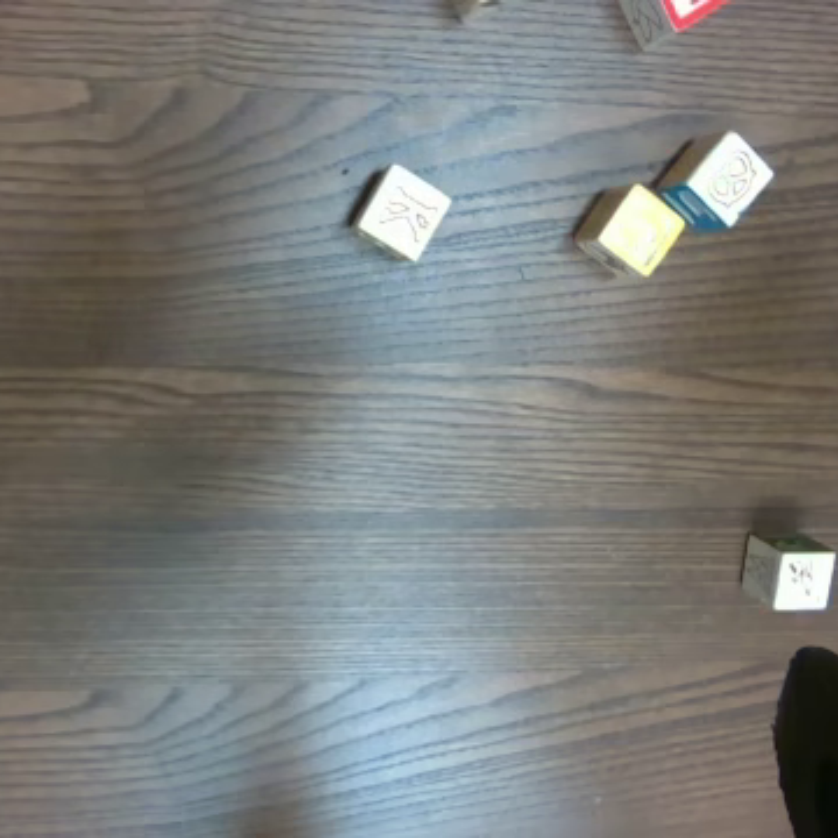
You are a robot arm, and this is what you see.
Sideways and up-down adjustment to point the claw at the yellow wooden cube near x=629, y=233?
[a] left by 11.3 cm, up by 0.1 cm [b] right by 11.3 cm, up by 0.1 cm
[b] right by 11.3 cm, up by 0.1 cm
From the tips of the fingers, how far is it to the blue-lettered cream block near x=718, y=178?
[a] 64.5 cm [b] 7.1 cm [c] 14.9 cm [d] 31.0 cm
[d] 31.0 cm
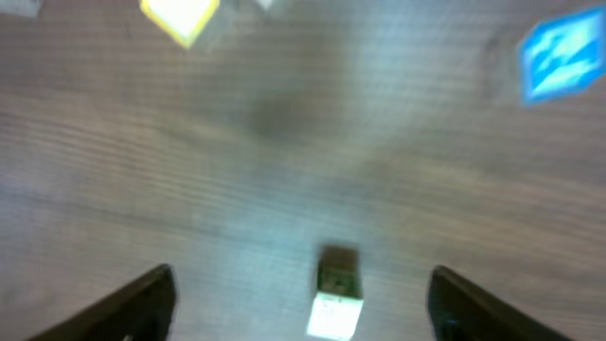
Sideways and up-down adjustment to point the claw at the yellow block?
[a] left by 5.6 cm, down by 7.6 cm [b] right by 5.6 cm, up by 7.6 cm [c] left by 5.6 cm, up by 7.6 cm [d] right by 5.6 cm, down by 7.6 cm
[c] left by 5.6 cm, up by 7.6 cm
